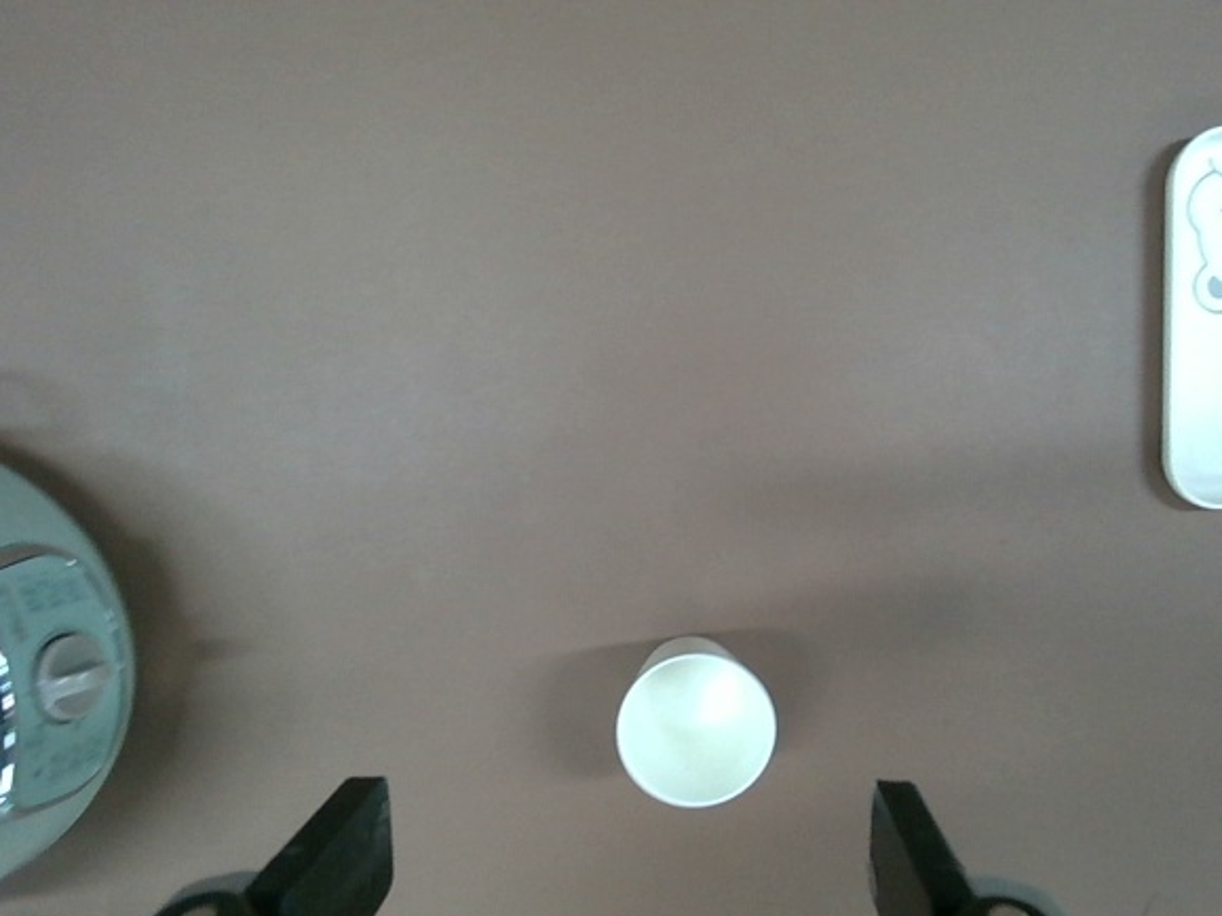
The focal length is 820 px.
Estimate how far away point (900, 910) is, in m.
0.129
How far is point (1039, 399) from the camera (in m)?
0.483
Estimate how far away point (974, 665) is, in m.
0.493
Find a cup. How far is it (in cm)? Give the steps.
Pixel: (705, 697)
Edge pixels: (641, 786), (745, 670)
Span in pixels = sqrt((745 - 641)**2 + (786 - 670)**2) = 156 px
True span ~ 7.6 cm
Distance = focal length * true span / span in pixels = 820 * 7.6 / 156 = 39.9 cm
